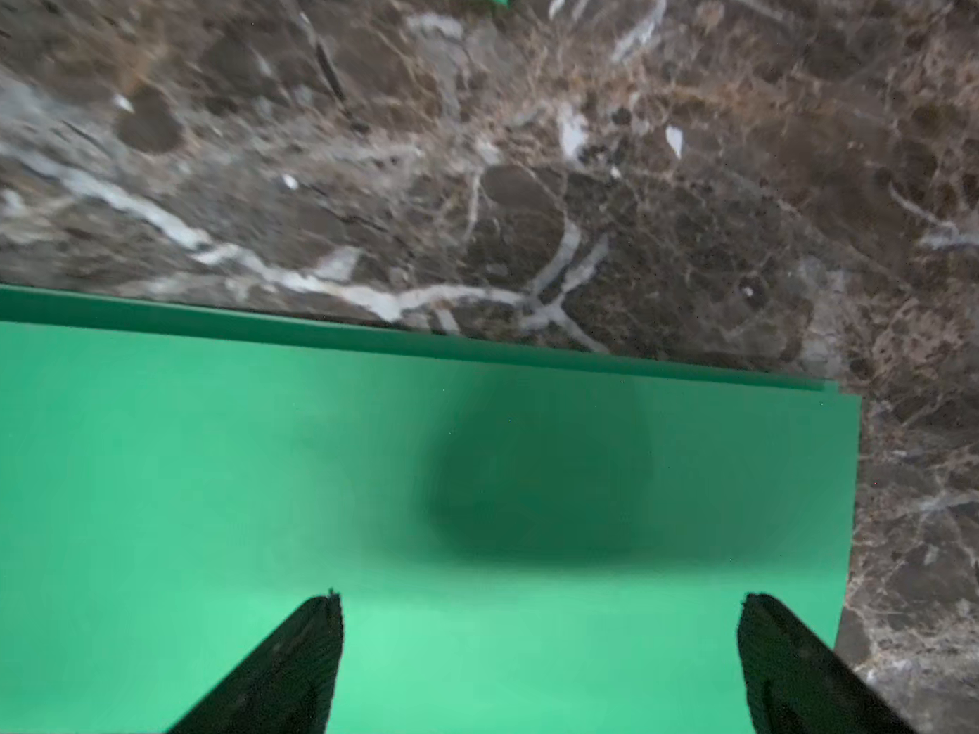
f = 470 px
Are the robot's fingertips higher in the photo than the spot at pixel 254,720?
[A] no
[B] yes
[B]
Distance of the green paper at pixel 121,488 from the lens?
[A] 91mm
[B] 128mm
[B]
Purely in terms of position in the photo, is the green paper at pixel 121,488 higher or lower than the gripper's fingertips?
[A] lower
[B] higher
[B]
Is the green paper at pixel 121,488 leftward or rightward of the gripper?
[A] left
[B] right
[A]
